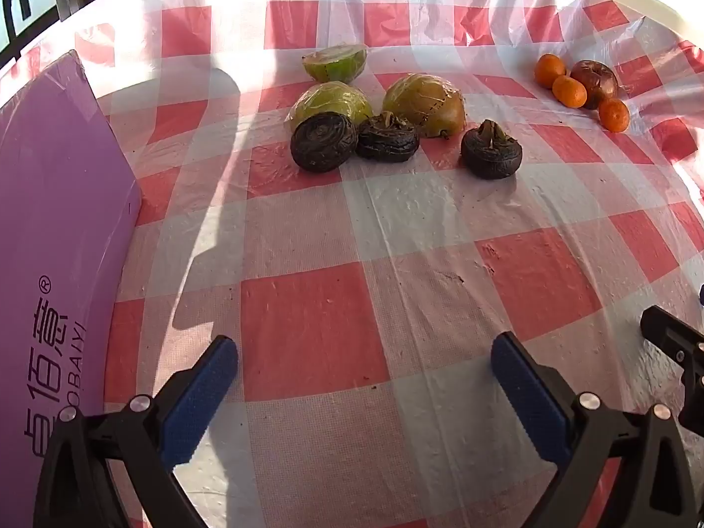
Suppose a toy car drives from the brown apple straight to the photo's left side. Does it have to cross the middle of the photo?
Yes.
From the camera's view, the brown apple is on which side of the dark wrinkled fruit at (323,140): left or right?
Right.
